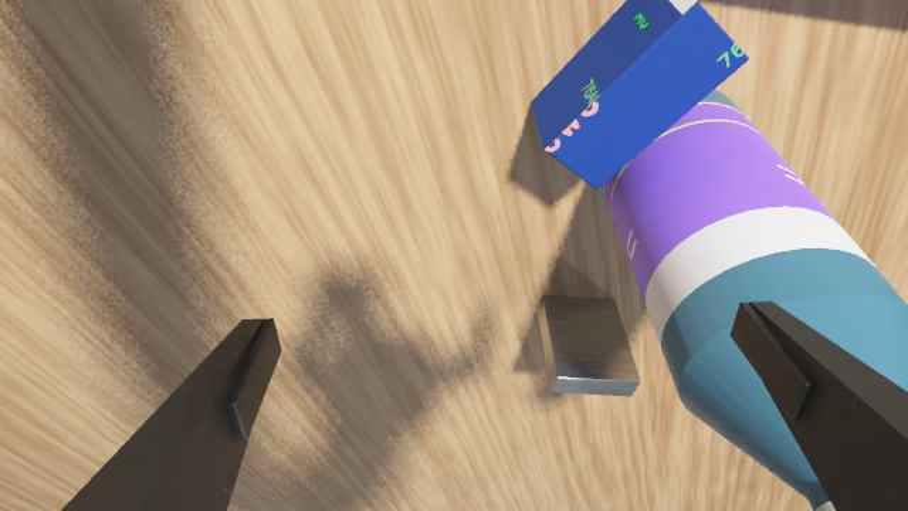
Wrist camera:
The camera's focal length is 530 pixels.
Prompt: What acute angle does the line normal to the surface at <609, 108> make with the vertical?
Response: around 0°

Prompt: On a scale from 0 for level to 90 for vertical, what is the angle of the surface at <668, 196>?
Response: around 90°

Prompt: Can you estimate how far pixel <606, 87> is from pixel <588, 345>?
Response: around 15.6cm

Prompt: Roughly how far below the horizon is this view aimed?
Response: around 48°

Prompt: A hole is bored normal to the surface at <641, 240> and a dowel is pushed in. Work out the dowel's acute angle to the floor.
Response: around 0°

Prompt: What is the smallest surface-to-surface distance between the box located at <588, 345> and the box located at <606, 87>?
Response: around 10.8cm

